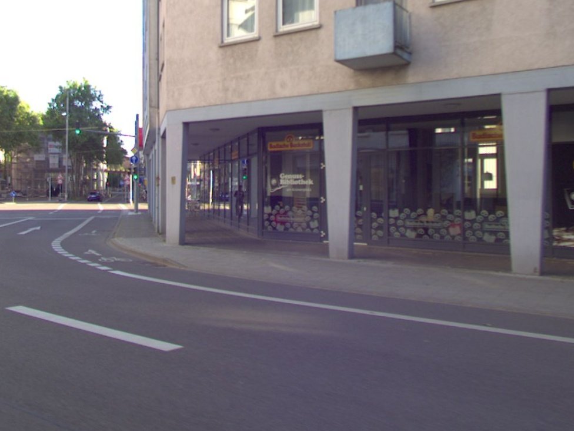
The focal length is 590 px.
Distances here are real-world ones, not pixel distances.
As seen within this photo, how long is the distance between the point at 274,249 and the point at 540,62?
737 centimetres

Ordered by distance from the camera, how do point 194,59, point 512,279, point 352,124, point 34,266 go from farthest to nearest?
point 194,59, point 352,124, point 34,266, point 512,279

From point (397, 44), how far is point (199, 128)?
306 inches

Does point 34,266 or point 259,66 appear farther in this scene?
point 259,66

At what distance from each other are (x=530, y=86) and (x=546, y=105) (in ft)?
1.38

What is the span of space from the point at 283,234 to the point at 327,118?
5.13m

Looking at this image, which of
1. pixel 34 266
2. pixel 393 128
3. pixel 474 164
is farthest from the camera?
pixel 474 164

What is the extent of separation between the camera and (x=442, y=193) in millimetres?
19272

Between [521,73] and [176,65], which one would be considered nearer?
[521,73]

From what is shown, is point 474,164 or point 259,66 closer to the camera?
point 259,66

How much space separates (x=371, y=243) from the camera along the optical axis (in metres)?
16.6

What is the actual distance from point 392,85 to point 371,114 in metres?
2.77

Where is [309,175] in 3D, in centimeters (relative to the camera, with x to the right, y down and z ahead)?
(70, -133, 1991)

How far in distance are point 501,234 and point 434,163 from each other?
480 centimetres

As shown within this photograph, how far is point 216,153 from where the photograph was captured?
30.6m

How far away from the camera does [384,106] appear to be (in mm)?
14400

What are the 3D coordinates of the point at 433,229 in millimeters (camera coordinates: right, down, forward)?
(3654, 323, 15765)

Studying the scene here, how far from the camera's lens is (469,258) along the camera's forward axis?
1428 cm

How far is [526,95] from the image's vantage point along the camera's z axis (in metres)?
11.7

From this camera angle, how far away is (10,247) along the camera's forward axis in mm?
16445

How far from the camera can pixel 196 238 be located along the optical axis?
1928 cm

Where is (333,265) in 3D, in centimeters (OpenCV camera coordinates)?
(95, 102, 1294)

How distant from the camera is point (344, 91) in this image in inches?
532
